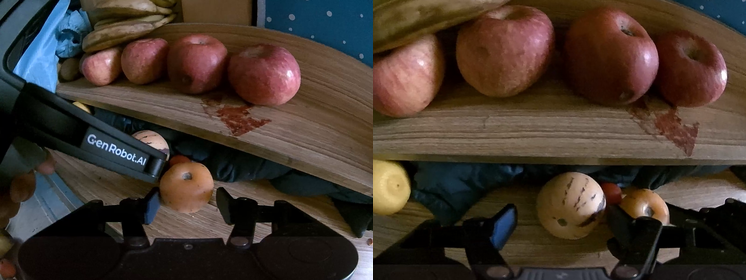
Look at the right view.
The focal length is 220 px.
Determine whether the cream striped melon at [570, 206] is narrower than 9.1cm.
Yes.
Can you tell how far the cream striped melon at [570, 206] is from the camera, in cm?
14.3cm.
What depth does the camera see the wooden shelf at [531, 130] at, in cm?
14.2cm.
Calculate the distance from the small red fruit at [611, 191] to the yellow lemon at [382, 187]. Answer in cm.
19.1cm.
